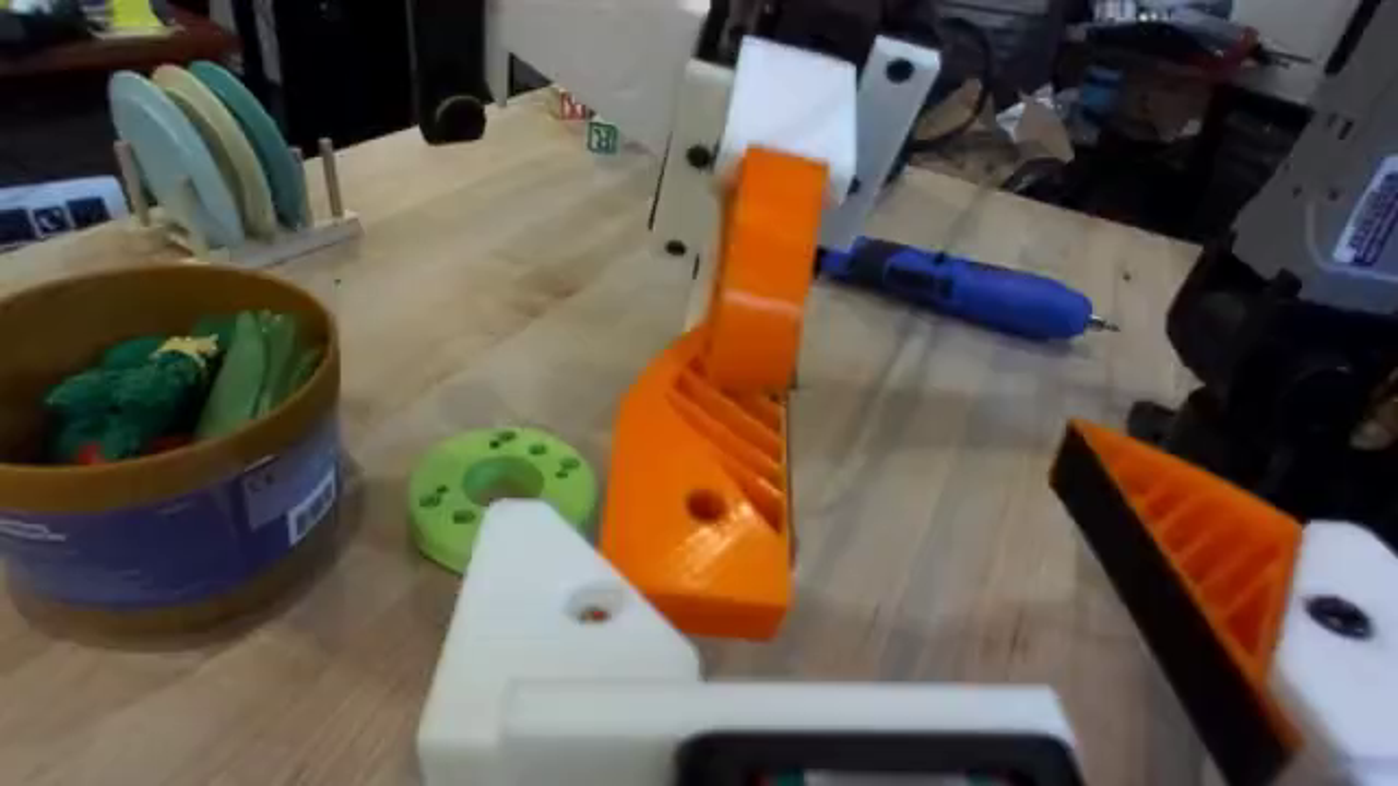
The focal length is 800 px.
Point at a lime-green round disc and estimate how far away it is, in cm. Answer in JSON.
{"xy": [512, 461], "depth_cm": 39.7}
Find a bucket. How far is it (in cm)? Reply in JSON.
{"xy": [158, 542], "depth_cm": 26.7}
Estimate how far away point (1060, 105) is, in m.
1.778
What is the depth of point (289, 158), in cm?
52.3
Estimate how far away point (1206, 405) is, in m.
0.410
